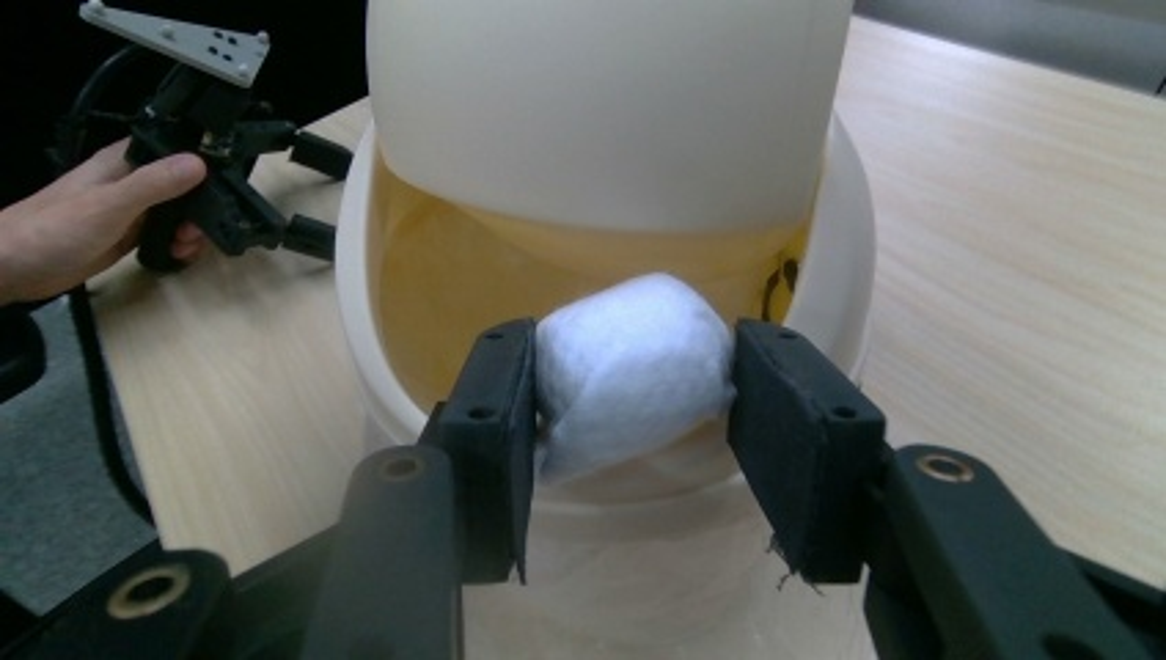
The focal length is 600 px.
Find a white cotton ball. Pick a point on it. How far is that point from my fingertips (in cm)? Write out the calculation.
Where the fingertips would meet: pixel (629, 364), depth ≈ 11.2 cm
White cotton ball: pixel (633, 347), depth ≈ 9.3 cm
Ahead = object depth - fingertip depth = 9.3 - 11.2 = -1.9 cm
Right of the fingertips ≈ -0.1 cm
Down from the fingertips ≈ -0.4 cm
Straight-line distance = √(ahead² + right² + down²) = √((-1.9)² + (-0.1)² + (-0.4)²) = 1.9 cm
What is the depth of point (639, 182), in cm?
10.8
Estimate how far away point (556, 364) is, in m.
0.097
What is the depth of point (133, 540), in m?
1.088
